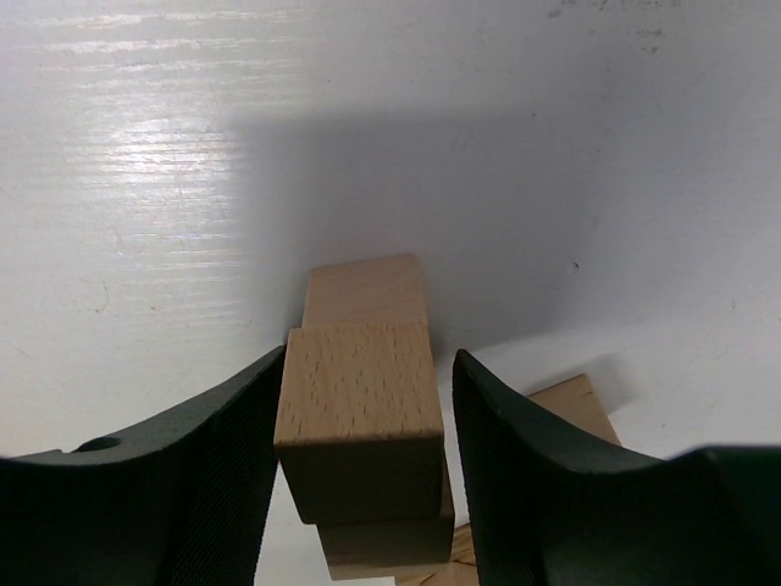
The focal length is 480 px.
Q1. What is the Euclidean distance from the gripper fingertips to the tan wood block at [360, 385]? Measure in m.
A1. 0.060

